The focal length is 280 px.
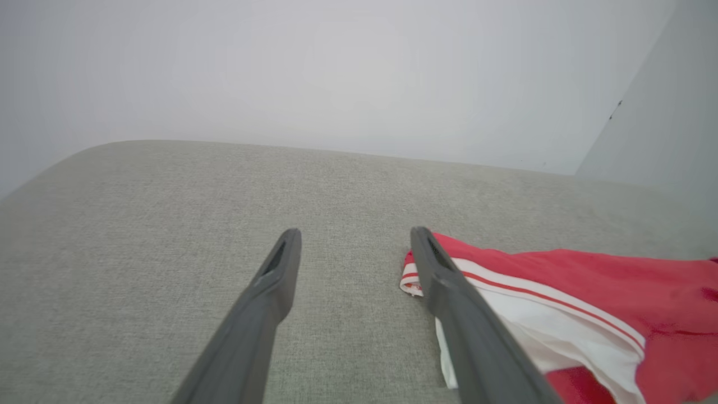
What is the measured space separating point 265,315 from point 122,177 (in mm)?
356

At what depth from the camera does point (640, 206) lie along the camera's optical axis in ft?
1.352

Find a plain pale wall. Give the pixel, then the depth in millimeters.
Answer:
(336, 67), 520 millimeters

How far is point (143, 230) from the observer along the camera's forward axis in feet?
0.804

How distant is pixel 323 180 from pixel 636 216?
43.8 centimetres

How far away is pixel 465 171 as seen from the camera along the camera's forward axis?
42.1cm

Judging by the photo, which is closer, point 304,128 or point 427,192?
point 427,192

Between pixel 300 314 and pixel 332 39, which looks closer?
pixel 300 314

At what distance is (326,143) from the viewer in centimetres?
59.8

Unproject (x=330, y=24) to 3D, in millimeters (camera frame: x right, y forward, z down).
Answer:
(-48, 479, -291)

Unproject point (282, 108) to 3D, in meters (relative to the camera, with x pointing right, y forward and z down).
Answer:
(-0.147, 0.548, -0.165)

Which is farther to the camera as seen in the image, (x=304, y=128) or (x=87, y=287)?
(x=304, y=128)

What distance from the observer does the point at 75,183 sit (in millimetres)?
306

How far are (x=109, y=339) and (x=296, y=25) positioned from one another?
490 millimetres

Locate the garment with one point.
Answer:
[645, 292]

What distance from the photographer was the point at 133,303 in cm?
18.8

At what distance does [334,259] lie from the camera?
0.237 metres

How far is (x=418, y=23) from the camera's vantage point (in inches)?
19.50

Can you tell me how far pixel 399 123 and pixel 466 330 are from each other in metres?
0.564
